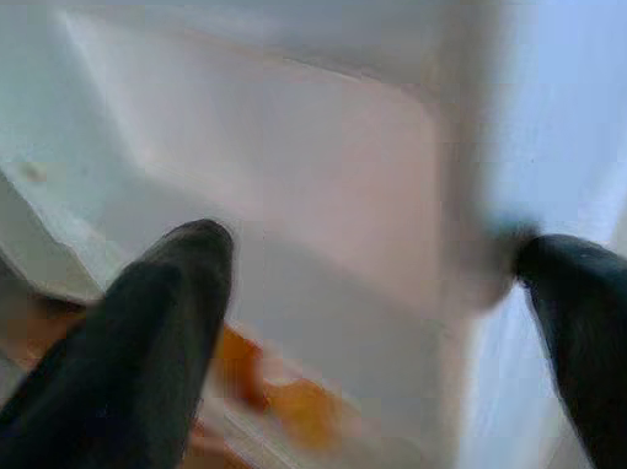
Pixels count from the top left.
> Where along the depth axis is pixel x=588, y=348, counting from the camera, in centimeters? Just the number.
7.4
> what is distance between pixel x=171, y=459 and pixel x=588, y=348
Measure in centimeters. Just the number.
6.4
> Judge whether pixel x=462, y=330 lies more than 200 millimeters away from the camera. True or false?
False
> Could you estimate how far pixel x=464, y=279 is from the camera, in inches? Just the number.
3.9
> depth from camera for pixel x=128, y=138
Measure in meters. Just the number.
0.360
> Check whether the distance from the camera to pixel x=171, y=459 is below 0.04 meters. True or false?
False
